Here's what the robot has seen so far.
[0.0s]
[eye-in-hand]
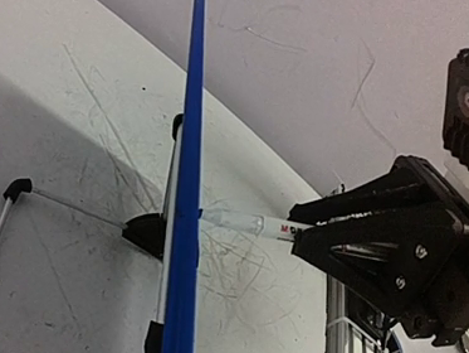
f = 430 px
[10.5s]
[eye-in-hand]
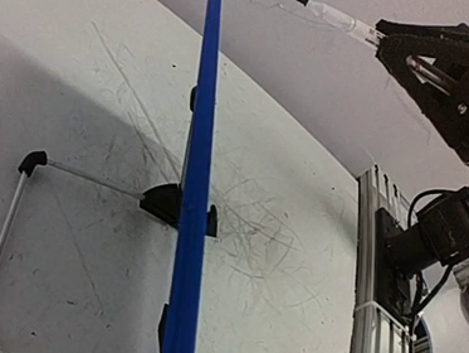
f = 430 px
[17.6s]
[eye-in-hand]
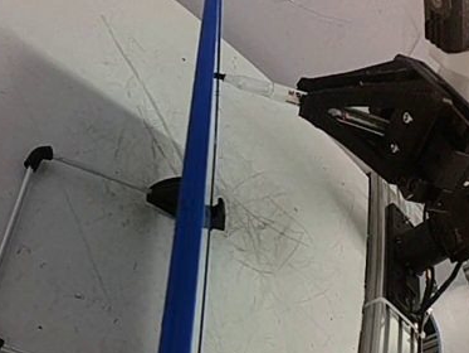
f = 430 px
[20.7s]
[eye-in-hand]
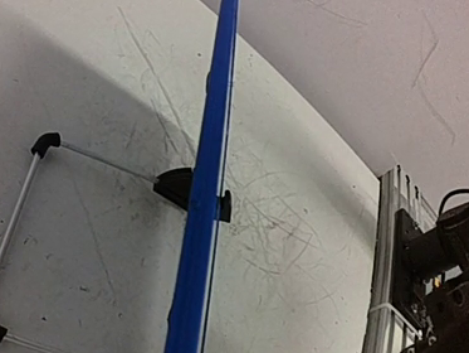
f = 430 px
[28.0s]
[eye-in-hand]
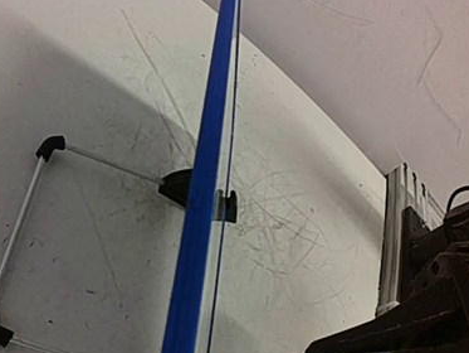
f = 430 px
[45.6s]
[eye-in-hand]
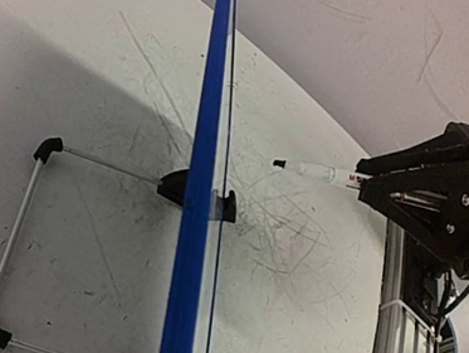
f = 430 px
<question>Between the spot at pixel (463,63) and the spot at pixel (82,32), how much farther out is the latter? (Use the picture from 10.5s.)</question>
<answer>Approx. 22.6 cm.</answer>
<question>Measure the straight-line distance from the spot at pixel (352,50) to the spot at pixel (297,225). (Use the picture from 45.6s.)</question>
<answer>Approx. 32.0 cm.</answer>
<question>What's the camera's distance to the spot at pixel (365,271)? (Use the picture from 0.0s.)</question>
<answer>Approx. 21.4 cm.</answer>
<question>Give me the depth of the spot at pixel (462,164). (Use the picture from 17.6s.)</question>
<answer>Approx. 23.0 cm.</answer>
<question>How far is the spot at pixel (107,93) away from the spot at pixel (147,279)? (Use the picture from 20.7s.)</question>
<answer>Approx. 17.8 cm.</answer>
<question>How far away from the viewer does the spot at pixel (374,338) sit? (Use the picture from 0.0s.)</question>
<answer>Approx. 52.1 cm.</answer>
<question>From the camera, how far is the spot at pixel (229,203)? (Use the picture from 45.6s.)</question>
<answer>Approx. 35.7 cm.</answer>
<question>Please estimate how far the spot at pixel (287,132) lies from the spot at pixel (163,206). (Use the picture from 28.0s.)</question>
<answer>Approx. 24.9 cm.</answer>
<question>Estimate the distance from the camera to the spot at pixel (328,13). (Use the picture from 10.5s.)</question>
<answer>Approx. 21.9 cm.</answer>
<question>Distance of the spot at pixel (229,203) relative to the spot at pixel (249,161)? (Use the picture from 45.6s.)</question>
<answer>Approx. 10.7 cm.</answer>
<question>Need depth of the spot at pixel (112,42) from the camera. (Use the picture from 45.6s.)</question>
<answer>Approx. 42.9 cm.</answer>
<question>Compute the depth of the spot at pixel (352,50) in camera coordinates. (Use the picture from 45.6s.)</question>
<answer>Approx. 62.2 cm.</answer>
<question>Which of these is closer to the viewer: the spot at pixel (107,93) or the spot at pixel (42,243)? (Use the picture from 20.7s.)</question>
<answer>The spot at pixel (42,243).</answer>
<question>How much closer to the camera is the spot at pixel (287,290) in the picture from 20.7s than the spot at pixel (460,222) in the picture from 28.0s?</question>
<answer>7.5 cm.</answer>
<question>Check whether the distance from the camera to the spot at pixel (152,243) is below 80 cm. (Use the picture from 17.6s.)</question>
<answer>Yes.</answer>
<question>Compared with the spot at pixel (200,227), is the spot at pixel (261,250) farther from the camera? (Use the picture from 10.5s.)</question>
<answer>Yes.</answer>
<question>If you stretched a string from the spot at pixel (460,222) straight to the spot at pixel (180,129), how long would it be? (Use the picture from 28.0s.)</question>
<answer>Approx. 34.8 cm.</answer>
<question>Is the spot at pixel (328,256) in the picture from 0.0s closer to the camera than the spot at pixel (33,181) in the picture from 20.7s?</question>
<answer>Yes.</answer>
